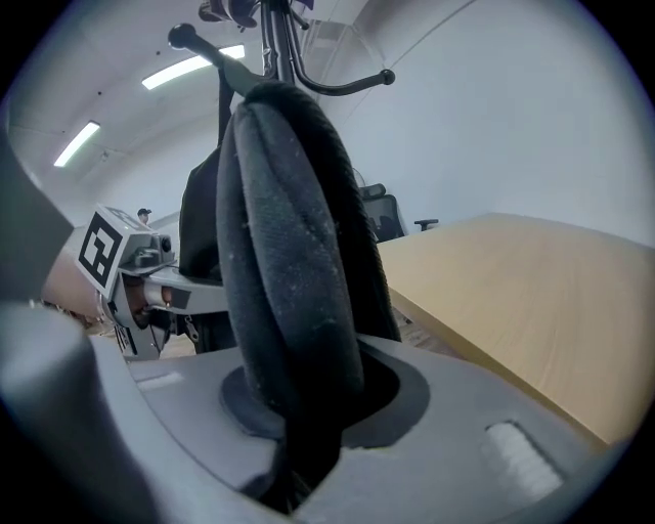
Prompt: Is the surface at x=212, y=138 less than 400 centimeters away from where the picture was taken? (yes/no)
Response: yes

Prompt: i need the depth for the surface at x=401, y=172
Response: 122.7 centimeters

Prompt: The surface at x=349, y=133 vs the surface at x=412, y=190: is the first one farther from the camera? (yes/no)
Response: yes

